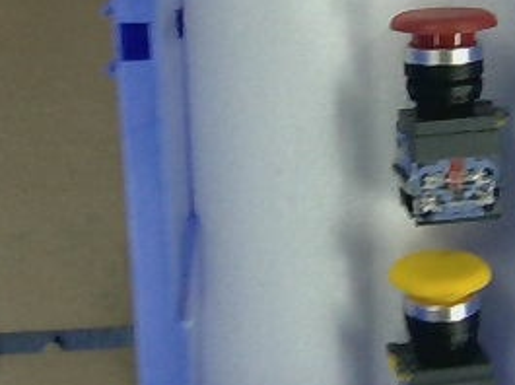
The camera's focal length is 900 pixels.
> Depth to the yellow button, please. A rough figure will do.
0.34m
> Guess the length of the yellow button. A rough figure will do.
0.04m
